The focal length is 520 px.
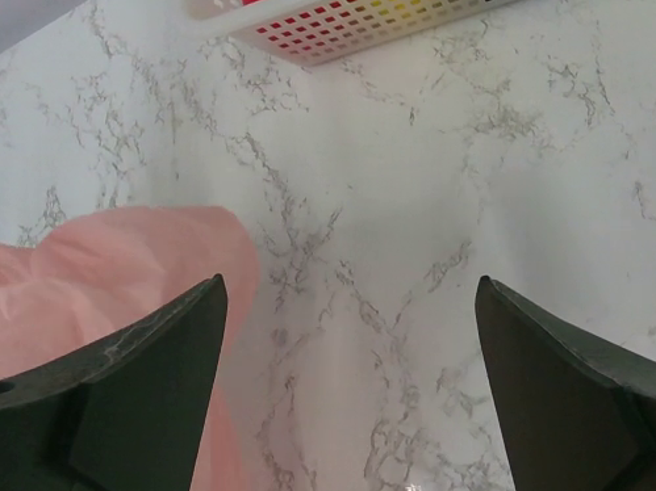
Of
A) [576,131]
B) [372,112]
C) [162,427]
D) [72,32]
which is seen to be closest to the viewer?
[162,427]

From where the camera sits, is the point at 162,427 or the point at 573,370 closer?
the point at 573,370

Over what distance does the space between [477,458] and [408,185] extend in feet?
0.545

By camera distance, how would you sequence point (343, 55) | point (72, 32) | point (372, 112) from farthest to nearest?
1. point (72, 32)
2. point (343, 55)
3. point (372, 112)

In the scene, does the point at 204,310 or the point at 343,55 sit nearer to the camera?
the point at 204,310

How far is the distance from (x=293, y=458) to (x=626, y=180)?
0.255 m

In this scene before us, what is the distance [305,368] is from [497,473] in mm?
129

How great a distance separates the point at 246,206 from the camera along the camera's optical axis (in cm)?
39.0

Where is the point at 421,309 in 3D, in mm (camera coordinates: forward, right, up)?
(309, 56, -38)

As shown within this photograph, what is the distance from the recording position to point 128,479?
9.1 cm

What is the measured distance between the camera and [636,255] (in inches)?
10.30

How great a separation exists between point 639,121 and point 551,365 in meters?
0.245

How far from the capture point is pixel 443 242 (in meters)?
0.313

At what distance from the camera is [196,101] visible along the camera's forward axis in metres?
0.445

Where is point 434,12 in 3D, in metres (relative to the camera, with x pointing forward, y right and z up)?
(0.324, 0.069, 0.152)

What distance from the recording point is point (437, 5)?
31.6 centimetres

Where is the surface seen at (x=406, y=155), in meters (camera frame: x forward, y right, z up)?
(0.339, 0.053, 0.060)

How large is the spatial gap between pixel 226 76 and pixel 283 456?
30.2cm

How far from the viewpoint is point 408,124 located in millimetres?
344

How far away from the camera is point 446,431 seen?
0.940 ft

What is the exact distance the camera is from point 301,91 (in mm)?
394

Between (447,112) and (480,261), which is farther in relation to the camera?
(447,112)

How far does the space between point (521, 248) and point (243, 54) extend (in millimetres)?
285
